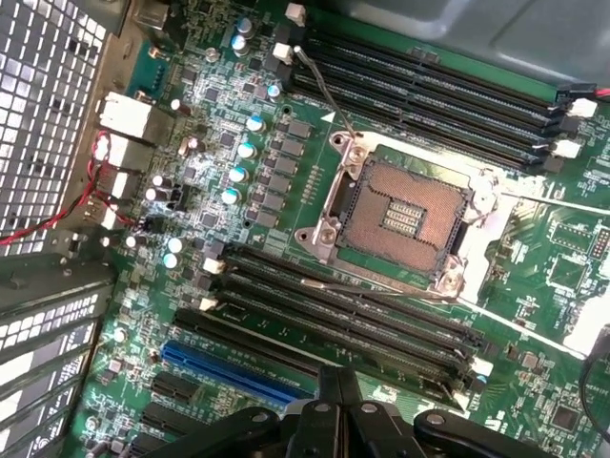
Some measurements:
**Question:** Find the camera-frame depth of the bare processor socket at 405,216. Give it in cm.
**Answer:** about 20.5 centimeters

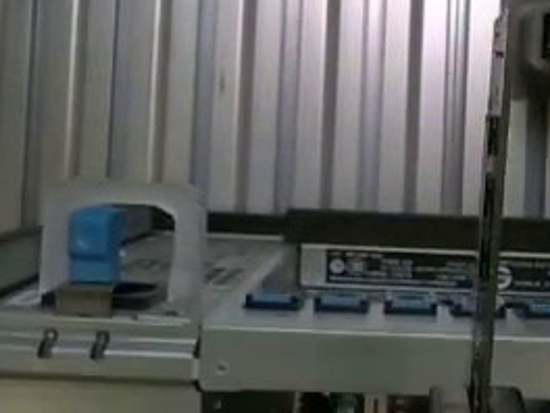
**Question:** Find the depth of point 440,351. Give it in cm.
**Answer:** about 22.0 centimeters

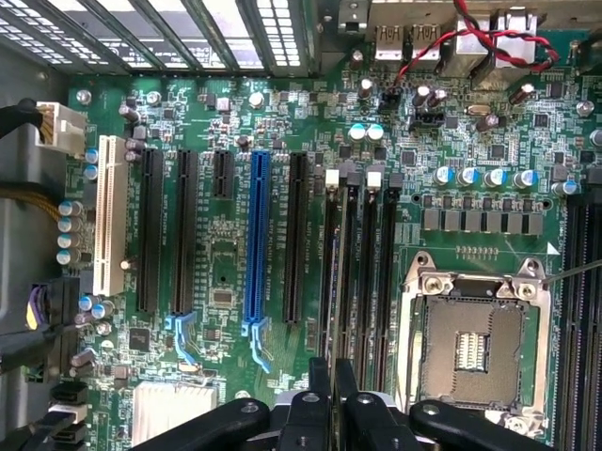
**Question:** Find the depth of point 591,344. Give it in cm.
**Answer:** about 18.7 centimeters

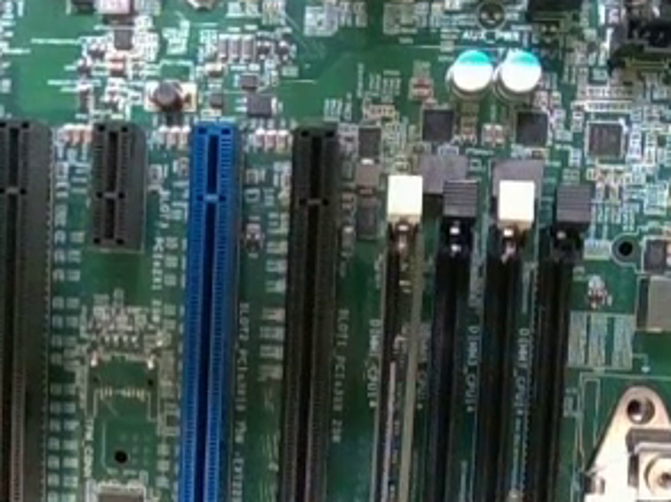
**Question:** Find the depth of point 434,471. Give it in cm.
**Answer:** about 18.3 centimeters

